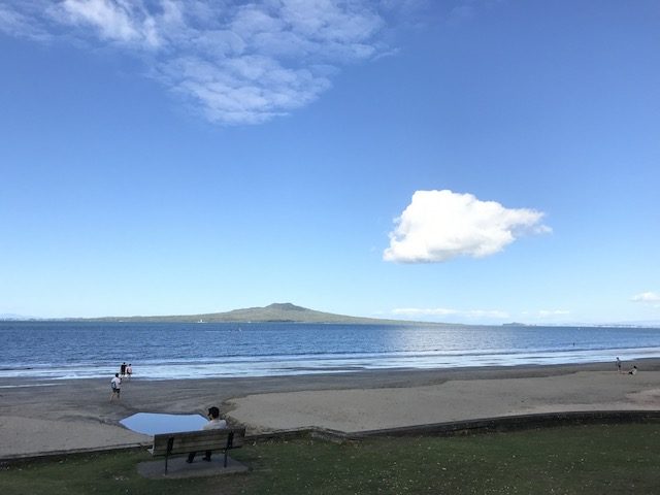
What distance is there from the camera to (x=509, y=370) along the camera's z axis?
48.4 metres

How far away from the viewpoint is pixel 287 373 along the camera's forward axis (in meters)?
44.4

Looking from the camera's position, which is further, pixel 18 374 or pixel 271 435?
pixel 18 374

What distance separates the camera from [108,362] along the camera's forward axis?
60.7m

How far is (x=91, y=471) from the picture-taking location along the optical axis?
1020 cm

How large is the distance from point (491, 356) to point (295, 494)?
2817 inches

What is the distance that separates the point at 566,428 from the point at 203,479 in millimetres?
10049

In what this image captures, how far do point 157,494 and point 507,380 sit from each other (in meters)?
32.8

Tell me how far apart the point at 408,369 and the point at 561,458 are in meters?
39.1

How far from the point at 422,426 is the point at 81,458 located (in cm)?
789

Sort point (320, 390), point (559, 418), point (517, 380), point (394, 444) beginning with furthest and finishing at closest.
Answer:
point (517, 380) → point (320, 390) → point (559, 418) → point (394, 444)

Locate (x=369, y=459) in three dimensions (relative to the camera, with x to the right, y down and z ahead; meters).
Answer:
(0.79, 4.22, 11.09)

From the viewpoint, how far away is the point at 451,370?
48438mm

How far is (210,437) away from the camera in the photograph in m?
10.2

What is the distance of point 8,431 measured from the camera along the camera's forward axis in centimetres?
1892

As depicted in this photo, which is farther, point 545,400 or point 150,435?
point 545,400

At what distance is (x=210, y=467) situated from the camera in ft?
33.8

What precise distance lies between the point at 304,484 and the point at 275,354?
227 ft

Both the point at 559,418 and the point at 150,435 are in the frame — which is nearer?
the point at 559,418

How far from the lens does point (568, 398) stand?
28125mm

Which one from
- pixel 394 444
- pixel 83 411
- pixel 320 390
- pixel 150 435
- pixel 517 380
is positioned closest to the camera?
pixel 394 444

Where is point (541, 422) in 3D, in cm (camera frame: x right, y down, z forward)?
(577, 476, 1516)

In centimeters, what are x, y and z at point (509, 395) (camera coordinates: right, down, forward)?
(941, 774, 2911)
